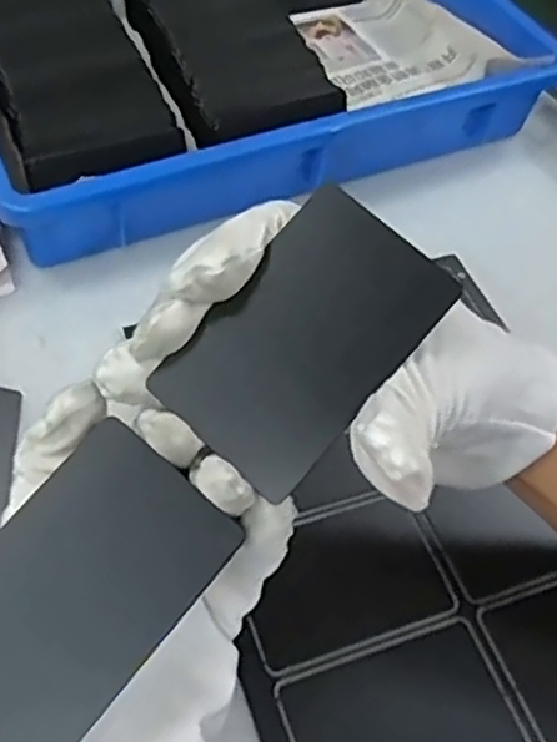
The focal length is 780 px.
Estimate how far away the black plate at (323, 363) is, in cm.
23.6
